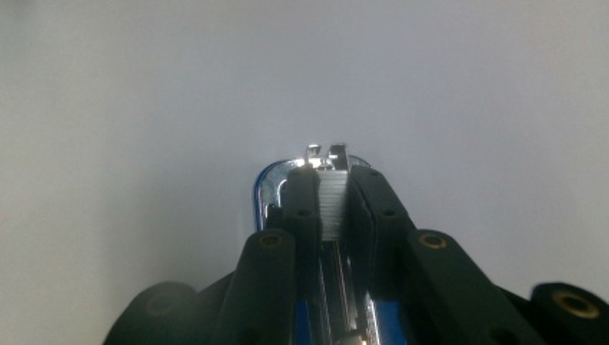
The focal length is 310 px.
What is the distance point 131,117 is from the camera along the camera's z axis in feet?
0.51

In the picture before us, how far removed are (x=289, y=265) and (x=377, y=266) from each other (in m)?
0.02

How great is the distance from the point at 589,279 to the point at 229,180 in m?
0.17

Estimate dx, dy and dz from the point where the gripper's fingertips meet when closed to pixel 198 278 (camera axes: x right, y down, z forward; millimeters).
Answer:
(-54, 39, 21)

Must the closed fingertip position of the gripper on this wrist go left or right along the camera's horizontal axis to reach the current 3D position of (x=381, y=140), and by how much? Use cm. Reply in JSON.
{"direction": "right", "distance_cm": 3.1}

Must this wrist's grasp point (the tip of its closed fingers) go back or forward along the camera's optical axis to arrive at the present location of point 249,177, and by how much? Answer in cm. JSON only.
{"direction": "forward", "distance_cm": 3.6}

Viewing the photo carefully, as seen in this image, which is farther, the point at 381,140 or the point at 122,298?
the point at 381,140

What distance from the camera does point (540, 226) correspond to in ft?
0.49

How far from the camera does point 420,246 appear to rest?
0.07 m

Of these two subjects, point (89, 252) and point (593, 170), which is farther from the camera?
point (593, 170)

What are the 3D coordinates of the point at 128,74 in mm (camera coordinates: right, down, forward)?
(-91, -51, 161)

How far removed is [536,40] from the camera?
186 millimetres

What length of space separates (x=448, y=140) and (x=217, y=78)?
12.5 cm

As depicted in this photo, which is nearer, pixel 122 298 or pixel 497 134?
pixel 122 298

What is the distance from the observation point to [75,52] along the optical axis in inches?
6.43

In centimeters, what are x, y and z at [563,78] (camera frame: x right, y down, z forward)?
(15.0, -5.4, 17.8)

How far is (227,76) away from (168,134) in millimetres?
43

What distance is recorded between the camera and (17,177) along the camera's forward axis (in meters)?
0.14

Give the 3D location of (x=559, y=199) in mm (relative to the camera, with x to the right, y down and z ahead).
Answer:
(128, 14, 155)

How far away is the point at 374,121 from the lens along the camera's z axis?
162mm

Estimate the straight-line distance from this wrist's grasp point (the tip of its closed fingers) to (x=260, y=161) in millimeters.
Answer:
50

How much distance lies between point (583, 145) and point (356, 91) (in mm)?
125

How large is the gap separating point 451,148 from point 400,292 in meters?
0.11

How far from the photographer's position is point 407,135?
0.528 ft

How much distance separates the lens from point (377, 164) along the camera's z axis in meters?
0.15
